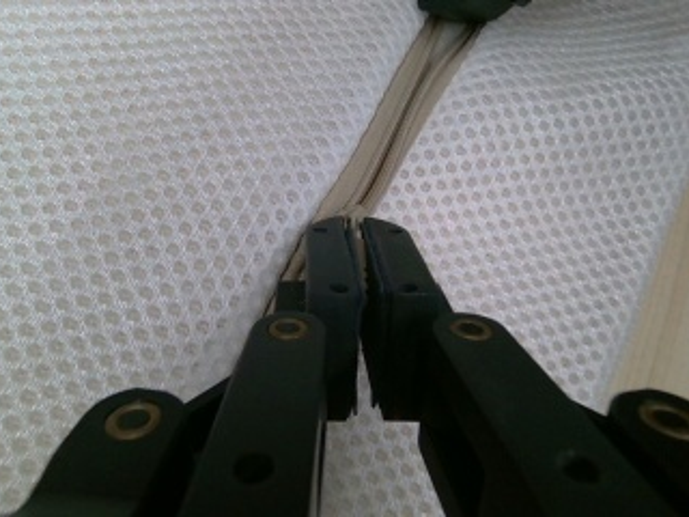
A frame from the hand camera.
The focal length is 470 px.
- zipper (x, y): (390, 151)
